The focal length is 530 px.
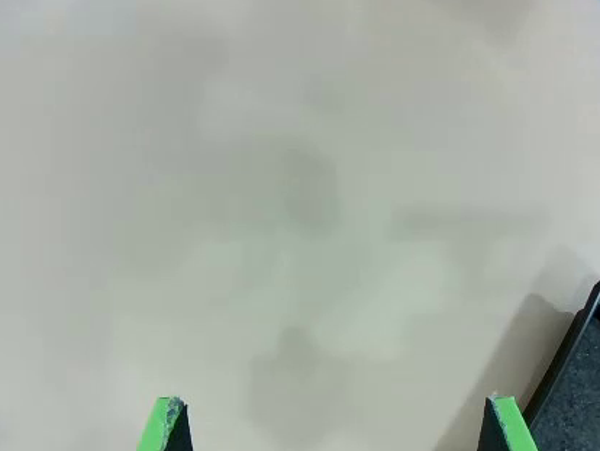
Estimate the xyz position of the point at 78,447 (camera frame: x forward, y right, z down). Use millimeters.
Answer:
(225, -110, 107)

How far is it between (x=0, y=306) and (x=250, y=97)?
6.62 inches

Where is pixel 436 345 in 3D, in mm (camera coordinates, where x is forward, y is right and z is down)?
(256, 70, 61)

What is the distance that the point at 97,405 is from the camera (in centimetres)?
23.0

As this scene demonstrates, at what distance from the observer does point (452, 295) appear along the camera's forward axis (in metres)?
0.262

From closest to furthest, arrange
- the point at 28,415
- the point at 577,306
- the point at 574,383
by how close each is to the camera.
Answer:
1. the point at 28,415
2. the point at 574,383
3. the point at 577,306

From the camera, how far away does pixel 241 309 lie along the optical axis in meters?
0.248

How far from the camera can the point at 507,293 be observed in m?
0.266

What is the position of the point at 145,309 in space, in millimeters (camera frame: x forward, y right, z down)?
(242, -75, 40)

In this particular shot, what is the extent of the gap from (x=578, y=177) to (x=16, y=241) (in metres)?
0.319

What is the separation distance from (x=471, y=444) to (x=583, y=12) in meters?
0.299

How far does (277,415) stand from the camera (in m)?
0.240

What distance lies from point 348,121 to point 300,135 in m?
0.027

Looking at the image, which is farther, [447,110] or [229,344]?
[447,110]

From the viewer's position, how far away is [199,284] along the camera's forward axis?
0.813ft

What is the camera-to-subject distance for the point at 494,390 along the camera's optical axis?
255 millimetres

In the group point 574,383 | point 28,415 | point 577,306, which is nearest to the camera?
point 28,415

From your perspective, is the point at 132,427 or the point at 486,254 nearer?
the point at 132,427

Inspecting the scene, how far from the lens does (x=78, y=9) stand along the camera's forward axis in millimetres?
268

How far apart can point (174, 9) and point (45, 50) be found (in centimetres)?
7.7

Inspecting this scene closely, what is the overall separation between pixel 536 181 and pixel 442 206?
0.064 m

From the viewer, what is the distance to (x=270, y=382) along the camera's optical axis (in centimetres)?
24.3

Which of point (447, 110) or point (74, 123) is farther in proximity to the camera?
point (447, 110)
